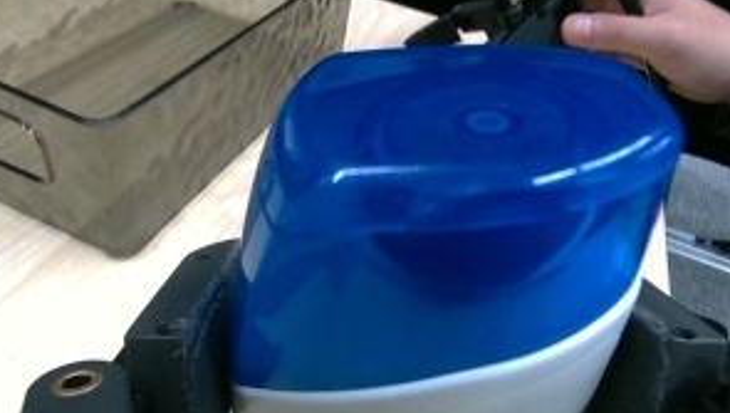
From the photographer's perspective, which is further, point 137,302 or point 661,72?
point 661,72

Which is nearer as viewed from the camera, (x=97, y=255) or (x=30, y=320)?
(x=30, y=320)

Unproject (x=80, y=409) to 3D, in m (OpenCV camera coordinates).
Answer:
(-0.032, 0.023, 0.058)

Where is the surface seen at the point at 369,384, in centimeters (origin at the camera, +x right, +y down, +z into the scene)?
(0.1, 2.2, 6.6)

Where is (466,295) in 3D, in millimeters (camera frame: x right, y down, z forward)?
(11, 10, 61)

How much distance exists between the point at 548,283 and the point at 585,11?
1.144 ft

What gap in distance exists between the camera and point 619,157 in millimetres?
60

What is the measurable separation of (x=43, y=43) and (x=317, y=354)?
0.360 m

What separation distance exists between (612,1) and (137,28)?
0.333 m

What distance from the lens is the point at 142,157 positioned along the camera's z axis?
0.227 m

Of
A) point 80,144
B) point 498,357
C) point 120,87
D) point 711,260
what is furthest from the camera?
point 711,260

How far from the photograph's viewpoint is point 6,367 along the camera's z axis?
200mm

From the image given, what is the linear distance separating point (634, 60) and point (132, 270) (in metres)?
0.329

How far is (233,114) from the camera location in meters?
0.294

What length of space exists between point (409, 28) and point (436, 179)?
46.7cm

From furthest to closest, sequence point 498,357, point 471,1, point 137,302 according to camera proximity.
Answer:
1. point 471,1
2. point 137,302
3. point 498,357

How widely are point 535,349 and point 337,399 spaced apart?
0.084ft

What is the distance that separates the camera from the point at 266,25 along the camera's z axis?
0.286m

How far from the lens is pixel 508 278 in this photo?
2.37 inches

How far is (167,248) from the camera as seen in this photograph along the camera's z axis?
0.847ft

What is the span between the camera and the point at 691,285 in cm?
132.3

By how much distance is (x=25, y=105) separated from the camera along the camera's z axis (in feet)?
0.668

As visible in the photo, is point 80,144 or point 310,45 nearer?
point 80,144
